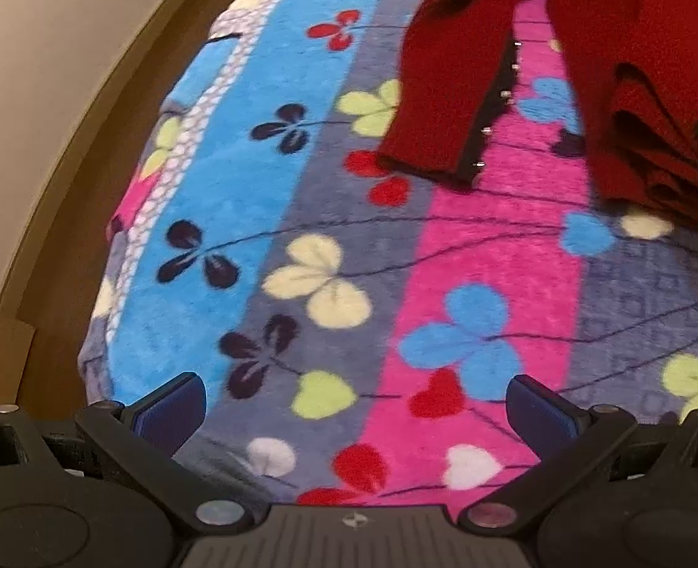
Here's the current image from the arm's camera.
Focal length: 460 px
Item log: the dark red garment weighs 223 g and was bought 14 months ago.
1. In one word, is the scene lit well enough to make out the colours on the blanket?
Yes
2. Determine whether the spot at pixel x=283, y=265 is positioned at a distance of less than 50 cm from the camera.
yes
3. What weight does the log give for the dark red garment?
The log gives its weight as 223 g.
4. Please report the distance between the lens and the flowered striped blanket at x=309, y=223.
about 32.3 cm
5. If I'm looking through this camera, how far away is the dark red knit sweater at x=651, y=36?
about 26.7 cm
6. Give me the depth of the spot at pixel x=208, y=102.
about 39.1 cm
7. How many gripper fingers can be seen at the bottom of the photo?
Two fingers
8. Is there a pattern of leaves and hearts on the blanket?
Yes, the blanket is patterned with leaf and heart shapes.
